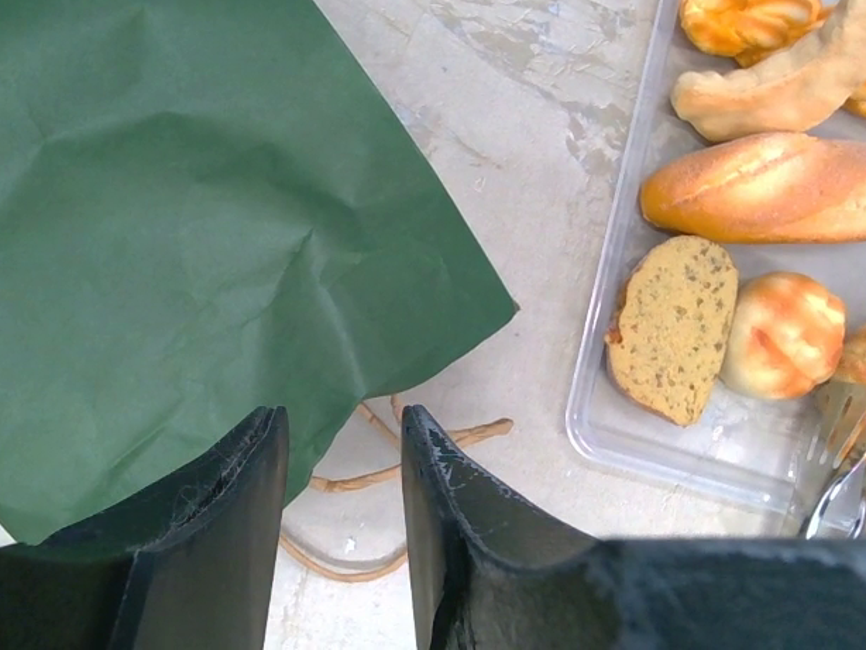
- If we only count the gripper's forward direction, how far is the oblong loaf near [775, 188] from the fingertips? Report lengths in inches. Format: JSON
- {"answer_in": 8.2}
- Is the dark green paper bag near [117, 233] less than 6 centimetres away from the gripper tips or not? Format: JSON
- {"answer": false}
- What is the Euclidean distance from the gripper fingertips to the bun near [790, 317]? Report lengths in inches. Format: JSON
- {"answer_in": 12.9}
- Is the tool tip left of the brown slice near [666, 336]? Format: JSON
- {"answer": true}
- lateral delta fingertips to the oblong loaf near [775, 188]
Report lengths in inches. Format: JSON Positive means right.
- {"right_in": 9.5}
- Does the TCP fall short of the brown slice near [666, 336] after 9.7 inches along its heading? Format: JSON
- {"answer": false}
